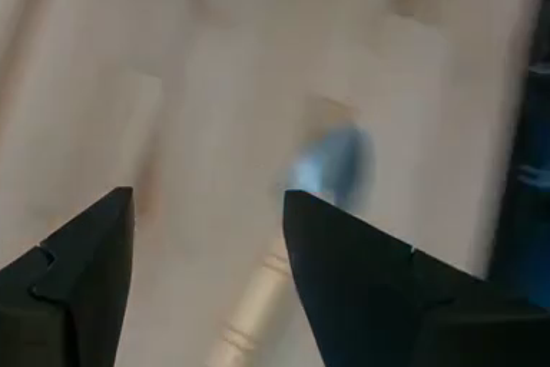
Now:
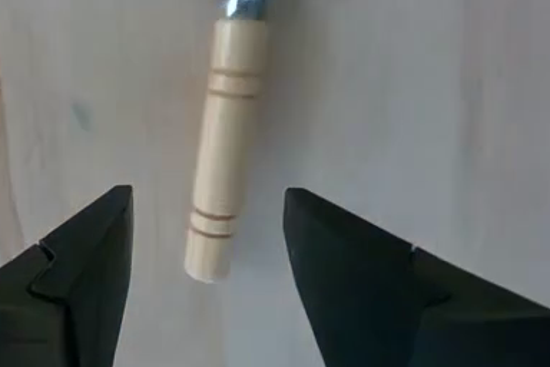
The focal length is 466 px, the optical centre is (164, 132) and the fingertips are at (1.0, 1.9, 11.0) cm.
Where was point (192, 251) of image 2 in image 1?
[225, 355]
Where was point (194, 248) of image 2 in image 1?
[226, 354]
